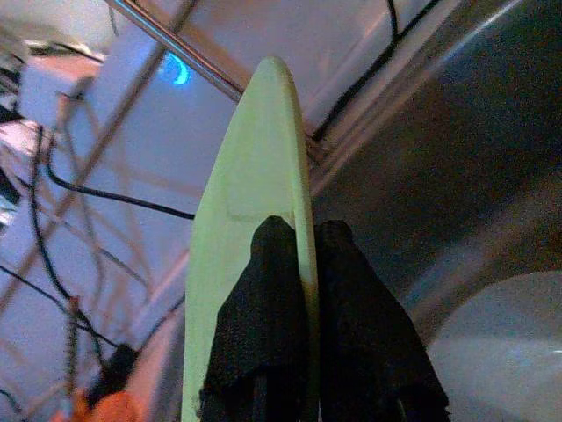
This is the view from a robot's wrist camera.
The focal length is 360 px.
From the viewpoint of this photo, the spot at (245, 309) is 6.5 centimetres away.
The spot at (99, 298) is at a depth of 47.7 centimetres.
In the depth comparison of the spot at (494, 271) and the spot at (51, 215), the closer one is the spot at (494, 271).
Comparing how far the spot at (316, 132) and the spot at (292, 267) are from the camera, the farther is the spot at (316, 132).
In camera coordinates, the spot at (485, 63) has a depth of 28.5 centimetres.
